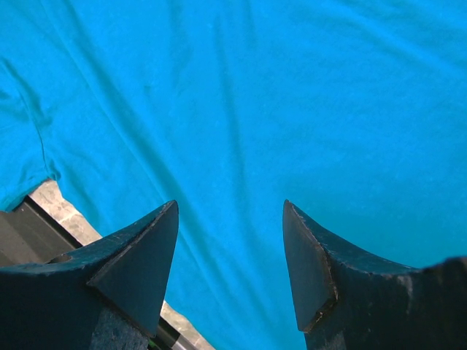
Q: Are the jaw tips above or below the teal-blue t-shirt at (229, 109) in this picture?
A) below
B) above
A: A) below
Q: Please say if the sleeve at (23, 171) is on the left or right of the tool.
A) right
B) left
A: B) left
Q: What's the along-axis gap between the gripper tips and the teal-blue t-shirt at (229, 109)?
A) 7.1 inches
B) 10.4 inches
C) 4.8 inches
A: C) 4.8 inches
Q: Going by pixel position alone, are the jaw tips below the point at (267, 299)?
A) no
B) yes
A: A) no
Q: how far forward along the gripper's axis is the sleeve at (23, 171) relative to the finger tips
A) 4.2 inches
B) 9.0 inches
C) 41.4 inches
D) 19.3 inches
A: A) 4.2 inches
